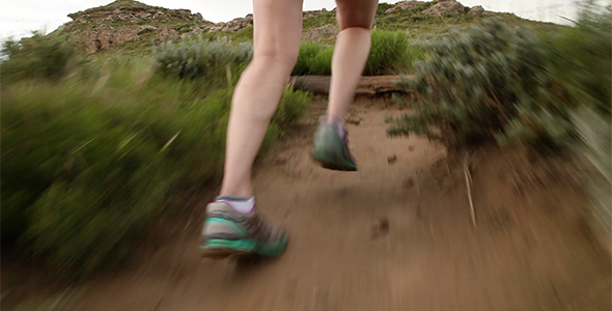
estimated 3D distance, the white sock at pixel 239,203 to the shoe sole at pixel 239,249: 3.8 inches
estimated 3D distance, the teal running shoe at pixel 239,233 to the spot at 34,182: 17.8 inches
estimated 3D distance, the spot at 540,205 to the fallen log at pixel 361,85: 73.0 inches
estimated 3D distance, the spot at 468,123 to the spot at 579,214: 16.6 inches
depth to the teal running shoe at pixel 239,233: 42.2 inches
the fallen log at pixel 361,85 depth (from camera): 109.8 inches
